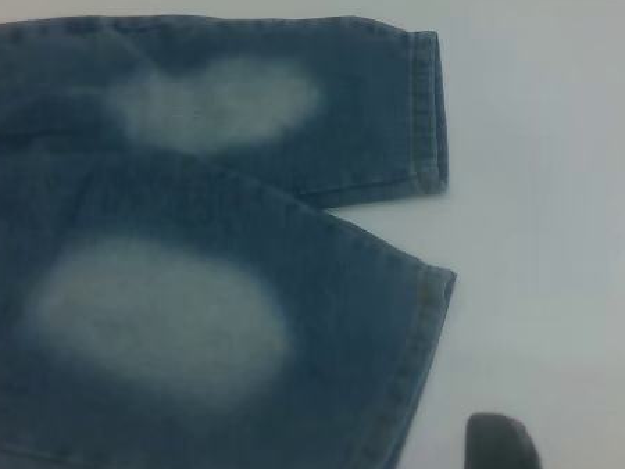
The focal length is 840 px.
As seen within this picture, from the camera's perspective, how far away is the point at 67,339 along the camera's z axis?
505mm

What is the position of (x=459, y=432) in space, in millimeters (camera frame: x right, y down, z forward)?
(79, 107, 456)

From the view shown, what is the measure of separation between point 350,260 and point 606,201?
174mm

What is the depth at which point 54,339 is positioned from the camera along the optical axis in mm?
505

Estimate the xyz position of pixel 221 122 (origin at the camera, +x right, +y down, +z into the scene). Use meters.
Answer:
(-0.066, -0.081, 0.617)

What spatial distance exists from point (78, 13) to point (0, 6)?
7.2 cm

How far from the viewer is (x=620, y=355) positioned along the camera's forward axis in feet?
1.57

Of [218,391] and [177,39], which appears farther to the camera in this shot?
[177,39]

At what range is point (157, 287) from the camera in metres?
0.52

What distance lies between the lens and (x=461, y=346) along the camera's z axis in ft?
1.61

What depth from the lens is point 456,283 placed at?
519 mm

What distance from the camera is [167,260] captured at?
535 millimetres

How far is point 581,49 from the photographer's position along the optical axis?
2.144ft

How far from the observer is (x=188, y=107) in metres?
0.63

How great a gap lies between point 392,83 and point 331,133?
6.8cm

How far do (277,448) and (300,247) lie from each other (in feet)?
0.45

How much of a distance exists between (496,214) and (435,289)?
0.08 metres

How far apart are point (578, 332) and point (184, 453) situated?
0.23 meters

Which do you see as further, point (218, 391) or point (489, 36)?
point (489, 36)

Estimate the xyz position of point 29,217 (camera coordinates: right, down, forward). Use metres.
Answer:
(-0.186, -0.011, 0.565)

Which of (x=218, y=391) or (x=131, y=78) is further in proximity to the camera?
(x=131, y=78)
